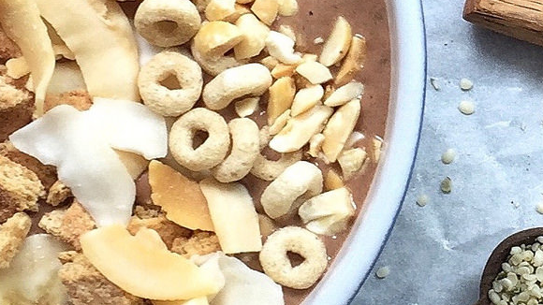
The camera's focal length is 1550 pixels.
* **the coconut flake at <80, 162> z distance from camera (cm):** 29
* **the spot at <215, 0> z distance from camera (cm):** 29
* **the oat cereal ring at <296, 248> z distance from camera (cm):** 29
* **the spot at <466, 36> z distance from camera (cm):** 32
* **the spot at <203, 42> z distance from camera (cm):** 29
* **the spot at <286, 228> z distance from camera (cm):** 30
